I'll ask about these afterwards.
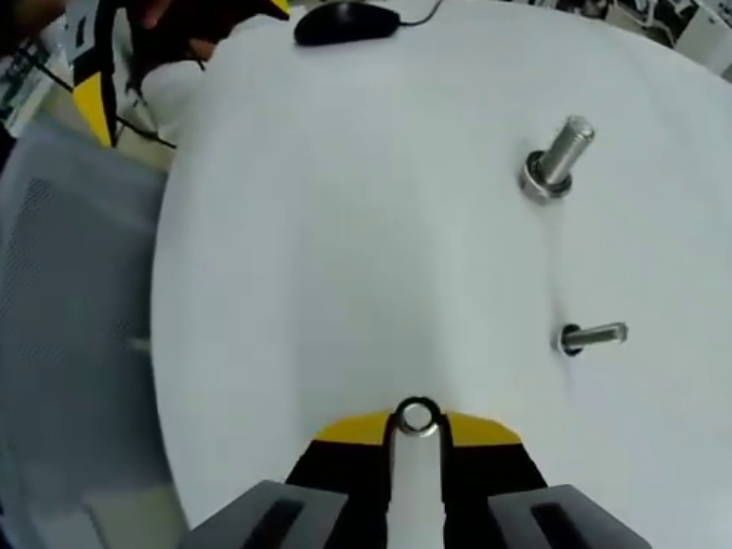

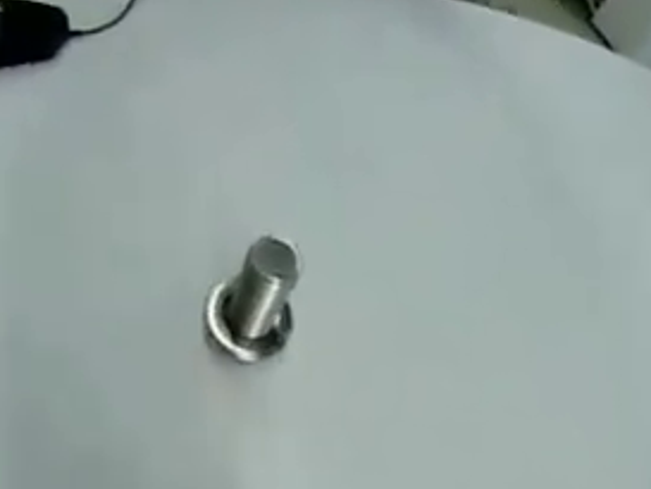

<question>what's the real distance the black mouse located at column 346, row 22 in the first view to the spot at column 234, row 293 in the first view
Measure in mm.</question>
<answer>269 mm</answer>
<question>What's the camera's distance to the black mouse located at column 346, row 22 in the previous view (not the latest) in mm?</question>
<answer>235 mm</answer>
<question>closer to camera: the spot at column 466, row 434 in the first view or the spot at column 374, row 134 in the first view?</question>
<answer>The spot at column 466, row 434 in the first view</answer>
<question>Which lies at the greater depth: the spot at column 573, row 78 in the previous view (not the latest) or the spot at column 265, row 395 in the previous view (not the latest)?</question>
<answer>The spot at column 573, row 78 in the previous view (not the latest)</answer>
